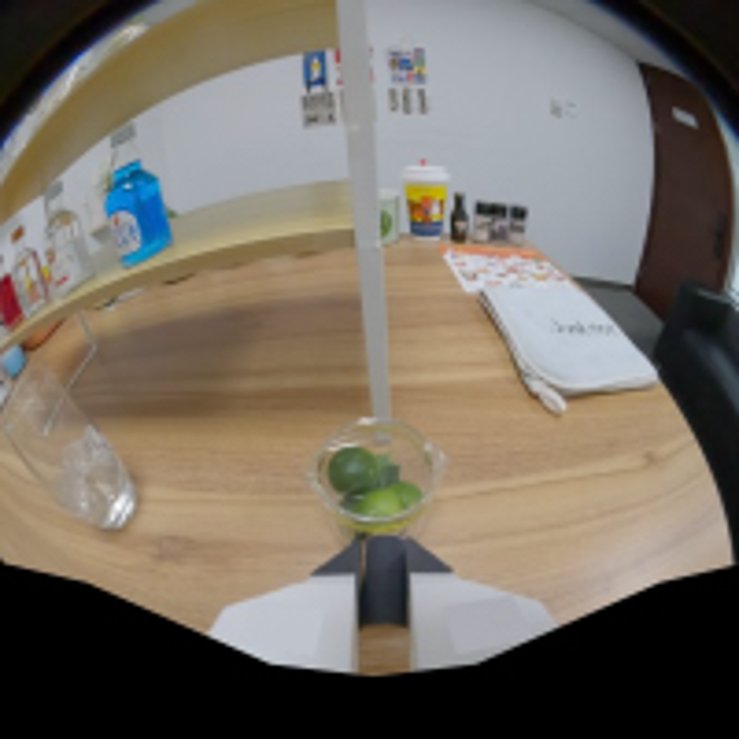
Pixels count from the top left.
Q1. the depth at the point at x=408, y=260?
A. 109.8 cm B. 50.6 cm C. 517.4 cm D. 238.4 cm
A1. B

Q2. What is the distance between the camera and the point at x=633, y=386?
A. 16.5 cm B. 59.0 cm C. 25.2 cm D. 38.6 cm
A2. C

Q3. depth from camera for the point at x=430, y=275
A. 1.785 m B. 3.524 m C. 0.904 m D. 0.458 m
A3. D

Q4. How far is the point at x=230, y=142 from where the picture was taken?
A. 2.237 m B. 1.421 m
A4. B

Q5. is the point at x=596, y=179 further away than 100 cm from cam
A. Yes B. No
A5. A

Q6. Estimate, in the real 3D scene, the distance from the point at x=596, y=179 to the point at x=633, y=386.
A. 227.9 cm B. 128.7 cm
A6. A

